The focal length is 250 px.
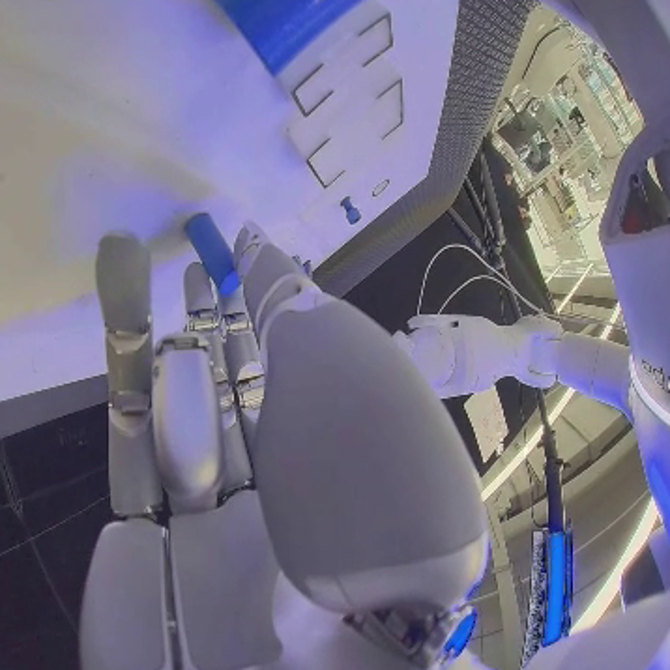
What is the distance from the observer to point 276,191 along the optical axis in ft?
0.538

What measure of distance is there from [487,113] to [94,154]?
38.2cm

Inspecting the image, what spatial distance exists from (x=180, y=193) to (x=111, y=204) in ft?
0.122

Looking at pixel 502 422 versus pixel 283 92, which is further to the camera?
pixel 502 422

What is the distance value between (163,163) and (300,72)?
74mm

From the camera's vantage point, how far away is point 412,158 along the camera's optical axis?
0.810ft

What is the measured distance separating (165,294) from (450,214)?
2.403 ft

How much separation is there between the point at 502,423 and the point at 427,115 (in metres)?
1.323

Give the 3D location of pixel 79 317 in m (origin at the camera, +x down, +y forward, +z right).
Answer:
(-0.010, 0.117, -0.174)

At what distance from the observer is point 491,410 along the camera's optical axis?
1.122 metres

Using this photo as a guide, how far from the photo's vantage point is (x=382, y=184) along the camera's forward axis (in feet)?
0.823

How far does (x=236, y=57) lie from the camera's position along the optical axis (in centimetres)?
7.3

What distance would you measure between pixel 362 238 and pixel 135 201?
1.054 ft

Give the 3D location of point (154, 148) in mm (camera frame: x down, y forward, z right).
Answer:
(-66, 81, -77)

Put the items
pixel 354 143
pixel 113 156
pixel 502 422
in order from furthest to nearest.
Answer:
pixel 502 422
pixel 354 143
pixel 113 156

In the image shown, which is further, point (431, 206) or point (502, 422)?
point (502, 422)

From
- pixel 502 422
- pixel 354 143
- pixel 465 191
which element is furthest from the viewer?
pixel 502 422

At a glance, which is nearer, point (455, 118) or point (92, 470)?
point (455, 118)

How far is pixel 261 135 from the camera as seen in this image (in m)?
0.116

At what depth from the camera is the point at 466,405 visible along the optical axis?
3.650 feet

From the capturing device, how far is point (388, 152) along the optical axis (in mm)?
205

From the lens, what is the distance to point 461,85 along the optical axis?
0.583 feet

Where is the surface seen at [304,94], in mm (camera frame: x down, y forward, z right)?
(-100, 109, -13)
